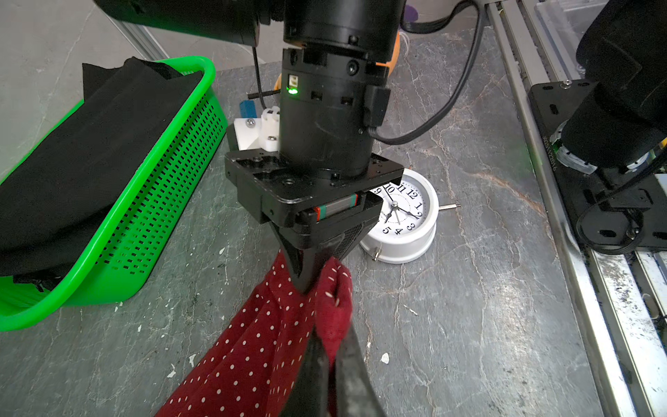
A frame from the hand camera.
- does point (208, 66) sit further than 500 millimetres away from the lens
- no
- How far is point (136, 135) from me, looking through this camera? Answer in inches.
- 12.3 inches
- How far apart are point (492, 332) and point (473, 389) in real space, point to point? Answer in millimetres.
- 46 millimetres
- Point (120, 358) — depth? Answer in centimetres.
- 26.7 centimetres
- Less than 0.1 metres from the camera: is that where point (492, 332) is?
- no
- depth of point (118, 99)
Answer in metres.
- 0.341 metres
